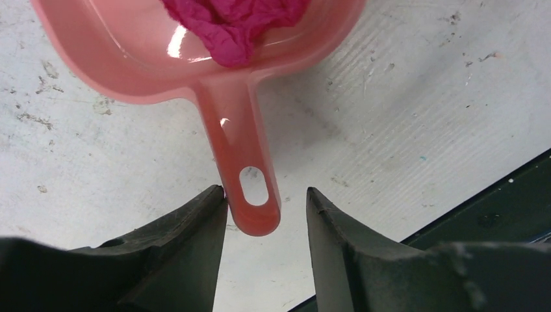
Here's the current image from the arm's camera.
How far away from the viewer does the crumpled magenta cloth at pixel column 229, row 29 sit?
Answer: approximately 0.122 m
